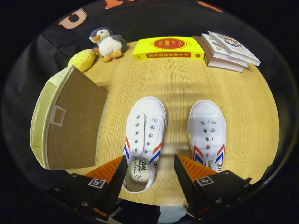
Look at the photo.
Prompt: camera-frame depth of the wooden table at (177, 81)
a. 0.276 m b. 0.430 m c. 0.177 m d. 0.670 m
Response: a

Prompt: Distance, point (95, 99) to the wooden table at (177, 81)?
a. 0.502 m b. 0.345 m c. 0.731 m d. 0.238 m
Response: d

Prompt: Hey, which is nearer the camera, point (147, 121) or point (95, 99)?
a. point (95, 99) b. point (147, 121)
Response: b

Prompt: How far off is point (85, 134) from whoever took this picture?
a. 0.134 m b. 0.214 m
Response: b

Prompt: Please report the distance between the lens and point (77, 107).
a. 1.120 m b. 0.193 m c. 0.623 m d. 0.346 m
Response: b

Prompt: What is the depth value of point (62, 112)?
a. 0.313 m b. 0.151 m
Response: b

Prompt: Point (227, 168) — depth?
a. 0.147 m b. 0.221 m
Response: a

